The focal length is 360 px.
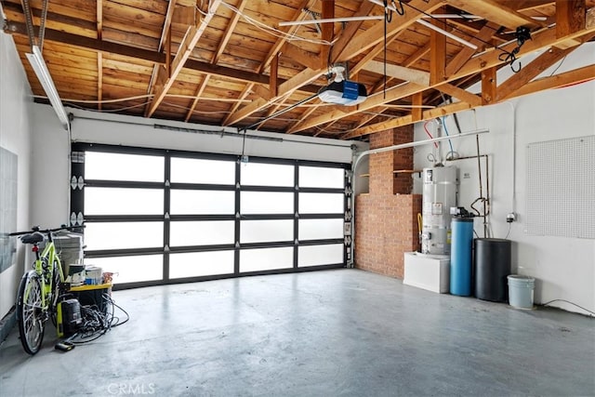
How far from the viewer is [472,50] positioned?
11.8 feet

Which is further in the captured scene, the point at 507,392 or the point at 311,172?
the point at 311,172

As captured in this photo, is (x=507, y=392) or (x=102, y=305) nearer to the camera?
(x=507, y=392)

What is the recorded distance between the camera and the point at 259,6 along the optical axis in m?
3.88

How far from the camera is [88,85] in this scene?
5102 mm

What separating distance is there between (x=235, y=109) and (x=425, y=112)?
3.13 meters

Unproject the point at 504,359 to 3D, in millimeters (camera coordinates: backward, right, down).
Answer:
(-3301, 1915, 1489)

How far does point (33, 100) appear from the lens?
5.17 m

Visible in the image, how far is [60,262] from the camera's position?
14.2ft

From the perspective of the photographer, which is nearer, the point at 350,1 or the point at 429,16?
the point at 429,16

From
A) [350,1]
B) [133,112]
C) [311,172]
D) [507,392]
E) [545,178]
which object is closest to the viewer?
[507,392]

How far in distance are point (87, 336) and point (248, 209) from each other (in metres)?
3.59

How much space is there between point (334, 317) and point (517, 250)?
3062mm

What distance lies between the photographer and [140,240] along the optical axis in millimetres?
5895

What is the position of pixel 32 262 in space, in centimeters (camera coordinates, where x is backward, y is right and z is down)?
(-498, -371, 90)

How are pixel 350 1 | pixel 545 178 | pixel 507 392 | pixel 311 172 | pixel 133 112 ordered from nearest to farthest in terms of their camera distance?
pixel 507 392
pixel 350 1
pixel 545 178
pixel 133 112
pixel 311 172

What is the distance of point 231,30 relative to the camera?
3988 mm

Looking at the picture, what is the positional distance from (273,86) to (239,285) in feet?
10.8

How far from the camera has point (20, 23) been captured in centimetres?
334

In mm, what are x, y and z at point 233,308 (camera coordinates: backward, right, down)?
(-4758, -850, 1464)

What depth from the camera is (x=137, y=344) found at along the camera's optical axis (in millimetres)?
3535

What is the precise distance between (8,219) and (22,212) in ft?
3.15

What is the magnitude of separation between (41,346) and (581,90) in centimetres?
696
